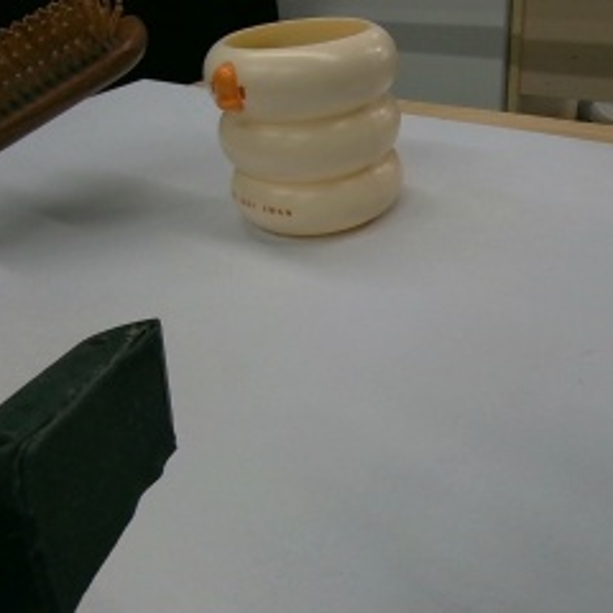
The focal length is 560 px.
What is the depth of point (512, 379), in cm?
21.4
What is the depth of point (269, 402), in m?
0.215
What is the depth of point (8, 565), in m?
0.060
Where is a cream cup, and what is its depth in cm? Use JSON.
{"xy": [312, 126], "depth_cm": 27.7}
